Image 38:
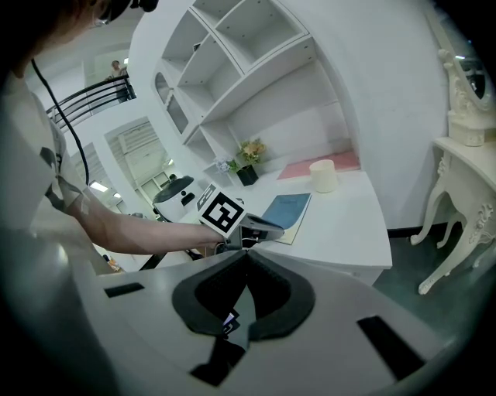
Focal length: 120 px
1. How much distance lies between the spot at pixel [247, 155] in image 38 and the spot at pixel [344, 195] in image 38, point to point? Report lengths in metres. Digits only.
0.611
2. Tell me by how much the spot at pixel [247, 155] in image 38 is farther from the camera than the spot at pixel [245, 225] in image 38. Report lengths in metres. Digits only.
0.551
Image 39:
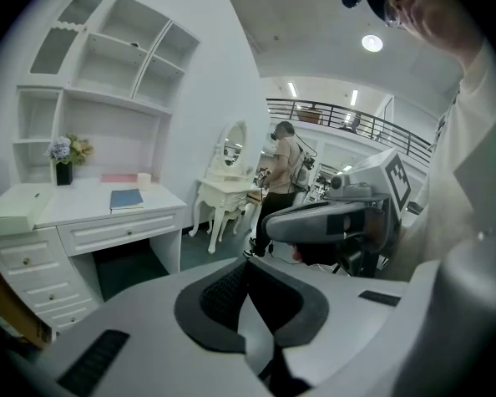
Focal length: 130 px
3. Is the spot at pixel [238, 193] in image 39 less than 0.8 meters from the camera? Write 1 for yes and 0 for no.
0
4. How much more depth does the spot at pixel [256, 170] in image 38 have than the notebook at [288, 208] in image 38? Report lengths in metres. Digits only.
0.523
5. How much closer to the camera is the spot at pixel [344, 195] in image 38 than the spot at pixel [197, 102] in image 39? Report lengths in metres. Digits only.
0.639
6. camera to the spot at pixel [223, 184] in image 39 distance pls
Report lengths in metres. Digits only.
1.407
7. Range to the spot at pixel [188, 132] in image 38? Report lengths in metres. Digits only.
0.693
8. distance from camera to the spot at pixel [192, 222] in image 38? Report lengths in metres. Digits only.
0.583
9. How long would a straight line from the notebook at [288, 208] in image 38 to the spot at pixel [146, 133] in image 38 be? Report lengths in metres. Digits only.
3.388
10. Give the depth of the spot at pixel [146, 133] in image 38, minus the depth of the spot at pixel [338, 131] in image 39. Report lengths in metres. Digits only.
-0.913
